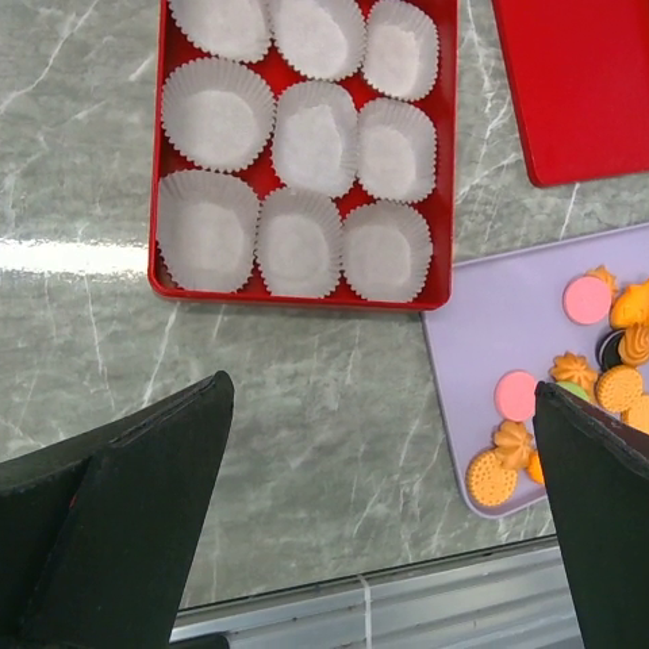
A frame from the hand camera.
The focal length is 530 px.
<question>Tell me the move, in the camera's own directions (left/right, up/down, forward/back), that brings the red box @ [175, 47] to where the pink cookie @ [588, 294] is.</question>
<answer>right 0.328 m, down 0.159 m, forward 0.136 m</answer>
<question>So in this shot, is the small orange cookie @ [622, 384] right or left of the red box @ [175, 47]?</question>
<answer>right</answer>
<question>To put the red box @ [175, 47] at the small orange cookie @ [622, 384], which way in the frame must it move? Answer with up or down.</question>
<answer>down</answer>
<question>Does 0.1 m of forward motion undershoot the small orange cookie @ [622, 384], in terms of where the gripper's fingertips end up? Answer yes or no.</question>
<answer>yes</answer>
